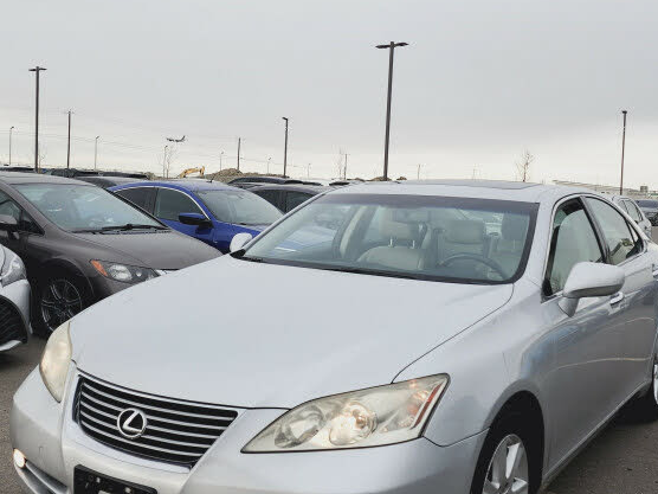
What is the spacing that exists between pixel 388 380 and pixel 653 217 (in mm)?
46047

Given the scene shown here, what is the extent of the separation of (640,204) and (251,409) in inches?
1792

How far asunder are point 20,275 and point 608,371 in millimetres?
4179

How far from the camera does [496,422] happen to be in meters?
2.78

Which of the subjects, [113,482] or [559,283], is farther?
[559,283]

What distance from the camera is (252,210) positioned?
10.9 meters

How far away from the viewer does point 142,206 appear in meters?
11.1

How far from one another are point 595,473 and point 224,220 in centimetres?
660

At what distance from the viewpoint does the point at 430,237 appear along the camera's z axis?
3922 millimetres

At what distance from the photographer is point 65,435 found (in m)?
2.68

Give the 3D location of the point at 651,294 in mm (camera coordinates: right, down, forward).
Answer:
(1993, 290, 5022)

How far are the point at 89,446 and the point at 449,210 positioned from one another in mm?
2196

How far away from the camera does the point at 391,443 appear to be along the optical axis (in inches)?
95.5

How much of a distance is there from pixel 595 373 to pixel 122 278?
413 centimetres

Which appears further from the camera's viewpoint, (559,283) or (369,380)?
(559,283)

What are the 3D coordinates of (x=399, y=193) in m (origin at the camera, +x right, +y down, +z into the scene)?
(0.38, -0.29, 4.32)

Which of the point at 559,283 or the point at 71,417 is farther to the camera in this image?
the point at 559,283

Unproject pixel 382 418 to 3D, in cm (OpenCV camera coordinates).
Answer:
(16, 53, 247)

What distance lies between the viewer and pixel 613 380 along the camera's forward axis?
425cm

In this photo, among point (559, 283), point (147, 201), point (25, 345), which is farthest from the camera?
point (147, 201)

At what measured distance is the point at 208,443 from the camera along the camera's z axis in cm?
245

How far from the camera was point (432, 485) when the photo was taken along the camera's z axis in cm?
248

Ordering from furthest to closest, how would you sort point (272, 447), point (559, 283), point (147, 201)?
point (147, 201) > point (559, 283) > point (272, 447)
